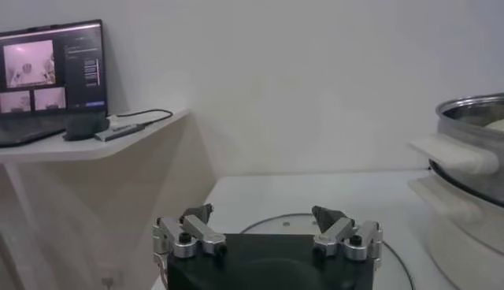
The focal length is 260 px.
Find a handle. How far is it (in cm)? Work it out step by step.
Pixel: (459, 210)
Endpoints: (414, 179), (475, 221)
Span in the image = √((475 − 414)² + (221 − 179)²) = 74 px
True span ≈ 8.6 cm
Depth = focal length × true span / span in the image = 260 × 8.6 / 74 = 30.2 cm
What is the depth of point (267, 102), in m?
0.68
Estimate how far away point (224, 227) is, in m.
0.52
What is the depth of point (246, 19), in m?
0.63
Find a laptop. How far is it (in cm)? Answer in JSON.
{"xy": [53, 86], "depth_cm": 70.8}
